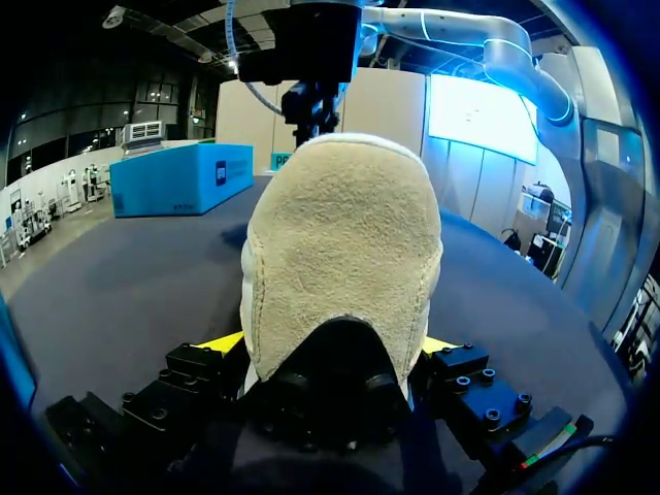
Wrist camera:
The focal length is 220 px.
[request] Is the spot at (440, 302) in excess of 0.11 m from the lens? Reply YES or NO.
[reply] YES
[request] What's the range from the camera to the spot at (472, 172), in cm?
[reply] 193 cm
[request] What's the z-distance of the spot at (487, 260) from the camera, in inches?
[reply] 11 in
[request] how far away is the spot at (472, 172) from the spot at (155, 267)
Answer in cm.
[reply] 267 cm
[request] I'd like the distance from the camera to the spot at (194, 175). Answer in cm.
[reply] 34 cm
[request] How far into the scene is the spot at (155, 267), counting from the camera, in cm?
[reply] 19 cm
